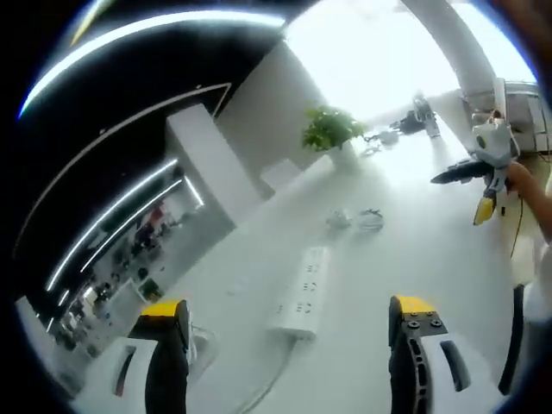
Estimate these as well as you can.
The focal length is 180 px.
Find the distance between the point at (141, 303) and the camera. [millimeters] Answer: 1252 mm.
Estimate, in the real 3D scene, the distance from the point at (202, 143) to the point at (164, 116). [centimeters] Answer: 89.0 cm.
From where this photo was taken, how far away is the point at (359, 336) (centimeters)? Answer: 19.5 cm.
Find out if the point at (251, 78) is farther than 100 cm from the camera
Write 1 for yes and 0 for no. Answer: 1
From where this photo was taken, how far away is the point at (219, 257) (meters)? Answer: 0.769 m.
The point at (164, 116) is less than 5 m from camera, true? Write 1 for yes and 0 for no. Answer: 1
